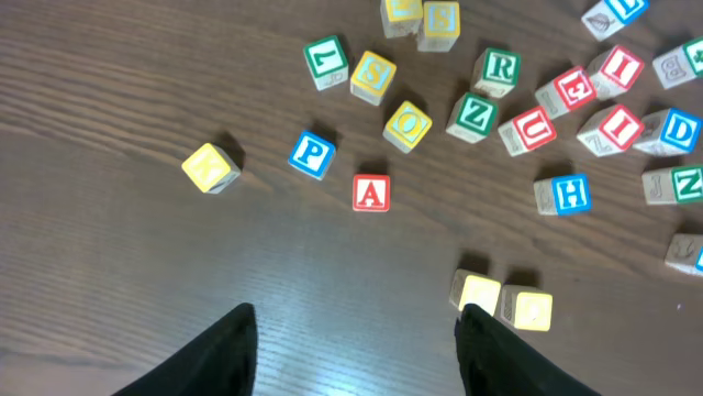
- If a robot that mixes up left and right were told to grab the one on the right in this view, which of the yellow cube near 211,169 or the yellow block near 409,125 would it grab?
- The yellow cube.
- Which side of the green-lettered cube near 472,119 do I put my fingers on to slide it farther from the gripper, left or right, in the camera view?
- Left.
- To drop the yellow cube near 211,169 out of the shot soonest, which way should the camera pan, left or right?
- Right.
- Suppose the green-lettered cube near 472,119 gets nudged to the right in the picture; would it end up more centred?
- No.
